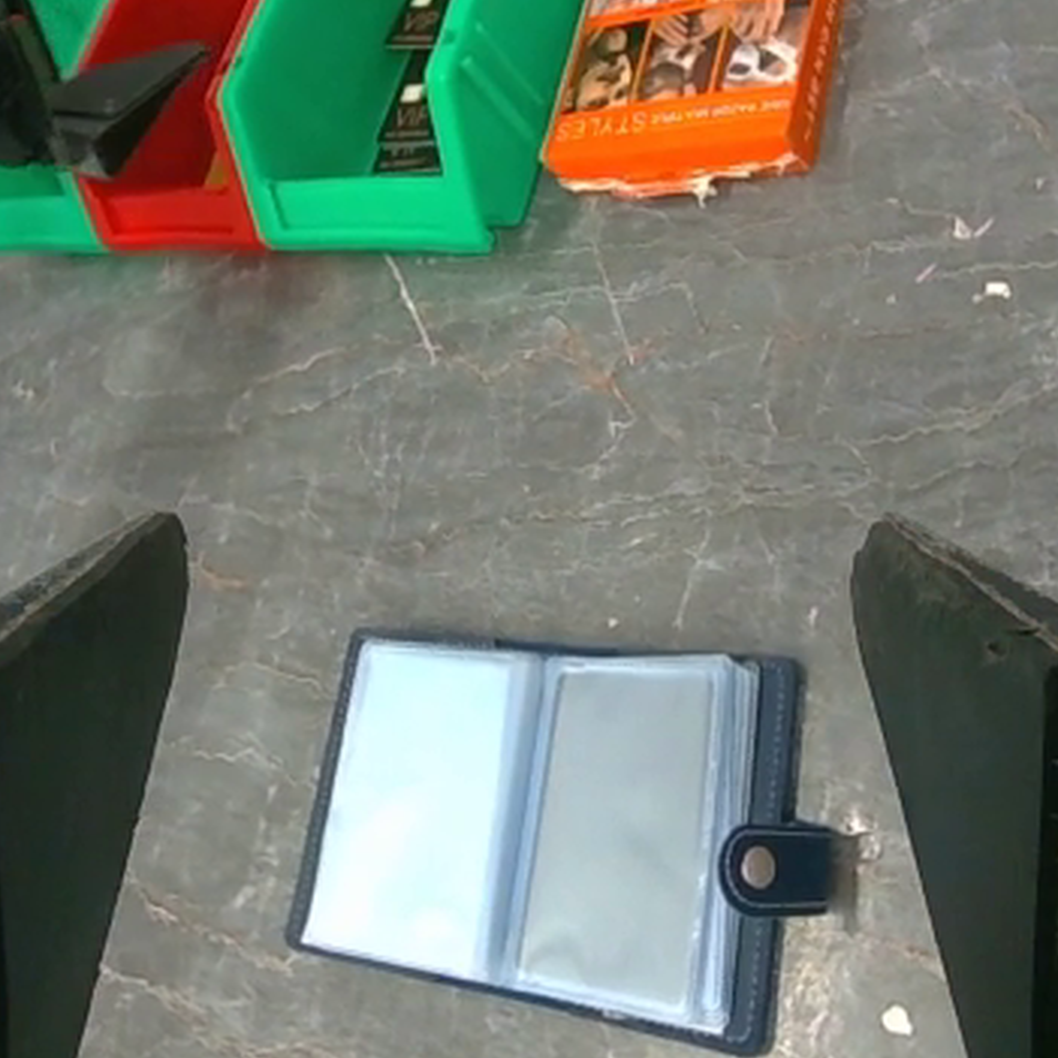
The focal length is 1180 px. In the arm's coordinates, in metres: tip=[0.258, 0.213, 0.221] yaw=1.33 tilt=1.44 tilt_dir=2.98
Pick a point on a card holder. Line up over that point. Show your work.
Card holder: at (532, 806)
Where the gripper would land: (937, 823)
Offset right in the image ≈ -0.115 m
Offset up in the image ≈ 0.016 m
Image right, in the arm's axes = (cos(yaw), sin(yaw)) = (cos(1.33), sin(1.33)) = (0.238, 0.971)
Image up, in the arm's axes = (-sin(yaw), cos(yaw)) = (-0.971, 0.238)
Move = offset right × image right + offset up × image up = -0.115 × (0.238, 0.971) + 0.016 × (-0.971, 0.238) = (-0.043, -0.108) m
Goal = tip + move = (0.258, 0.213) + (-0.043, -0.108) = (0.215, 0.105) m
Distance to move = √((-0.043)² + (-0.108)²) = 0.116 m
Lined up already (within 0.02 m)? 0.116 ≥ 0.02, so no
